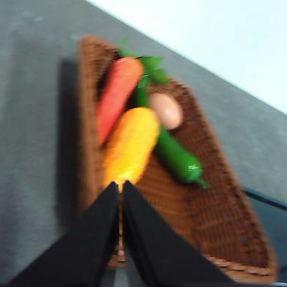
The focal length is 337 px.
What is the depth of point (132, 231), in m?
0.093
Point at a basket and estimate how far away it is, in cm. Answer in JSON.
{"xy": [216, 221], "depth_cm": 36.0}
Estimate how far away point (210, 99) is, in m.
0.746
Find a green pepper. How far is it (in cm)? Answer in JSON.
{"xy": [176, 155], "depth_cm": 39.6}
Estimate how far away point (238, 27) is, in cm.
84.0
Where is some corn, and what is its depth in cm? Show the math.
Position in the image: (131, 145)
Edges: (108, 141), (149, 157)
Apparent size = √((149 - 108)² + (157 - 141)²) = 44 px
Physical size ≈ 4.4 cm
Depth = focal length × physical size / apparent size = 337 × 4.4 / 44 = 33.7 cm
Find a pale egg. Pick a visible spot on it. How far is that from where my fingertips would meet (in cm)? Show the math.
Where the fingertips would meet: pixel (123, 190), depth ≈ 12.3 cm
Pale egg: pixel (166, 111), depth ≈ 45.5 cm
Ahead = object depth - fingertip depth = 45.5 - 12.3 = 33.2 cm
Right of the fingertips ≈ 6.1 cm
Down from the fingertips ≈ -2.7 cm
Distance = √(ahead² + right² + down²) = √(33.2² + 6.1² + (-2.7)²) = 33.9 cm
